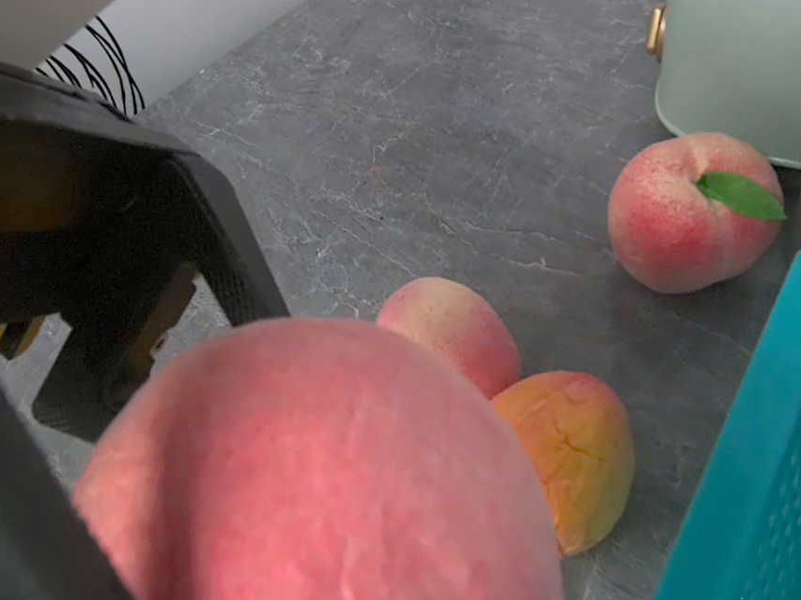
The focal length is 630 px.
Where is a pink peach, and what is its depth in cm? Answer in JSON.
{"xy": [684, 244], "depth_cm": 29.5}
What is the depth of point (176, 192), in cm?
13.4
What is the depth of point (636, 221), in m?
0.308
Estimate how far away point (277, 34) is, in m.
0.631
